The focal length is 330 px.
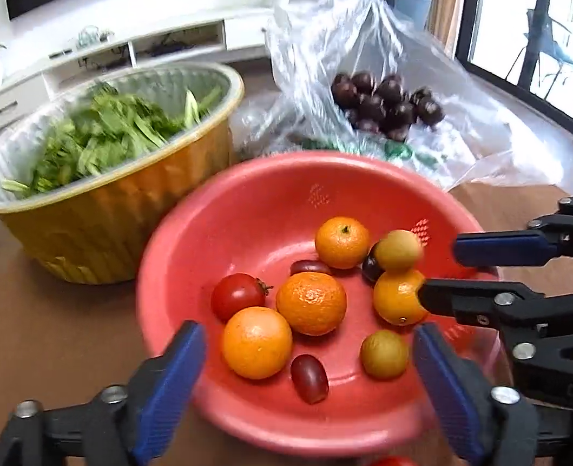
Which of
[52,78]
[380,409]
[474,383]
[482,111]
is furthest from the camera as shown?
[52,78]

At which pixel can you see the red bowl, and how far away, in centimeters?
(189,238), 19.1 centimeters

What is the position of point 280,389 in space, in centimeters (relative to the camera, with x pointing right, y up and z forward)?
(-0.4, -8.5, 16.7)

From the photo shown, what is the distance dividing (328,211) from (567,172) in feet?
5.454

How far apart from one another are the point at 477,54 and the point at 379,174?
8.661 feet

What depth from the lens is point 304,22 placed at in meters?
0.253

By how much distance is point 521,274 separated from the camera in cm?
22.1

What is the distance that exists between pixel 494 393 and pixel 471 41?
8.969ft

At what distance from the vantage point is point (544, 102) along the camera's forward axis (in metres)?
1.631

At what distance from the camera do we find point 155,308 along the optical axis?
0.149 meters

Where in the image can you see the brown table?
(21, 325)

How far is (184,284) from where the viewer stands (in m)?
0.179

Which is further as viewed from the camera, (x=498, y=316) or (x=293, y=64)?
(x=293, y=64)

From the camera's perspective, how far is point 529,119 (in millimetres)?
1576

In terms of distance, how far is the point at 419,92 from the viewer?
32.6 cm

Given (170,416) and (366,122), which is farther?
(366,122)

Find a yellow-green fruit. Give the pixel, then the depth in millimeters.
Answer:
(383, 352), 164 millimeters

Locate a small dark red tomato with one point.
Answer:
(309, 379)

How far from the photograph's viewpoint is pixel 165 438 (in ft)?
0.235

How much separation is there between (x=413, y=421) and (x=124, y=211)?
18.3cm

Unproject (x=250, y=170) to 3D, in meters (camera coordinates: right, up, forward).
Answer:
(-0.025, 0.043, 0.225)

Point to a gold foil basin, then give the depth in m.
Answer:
[113,238], 0.190 m
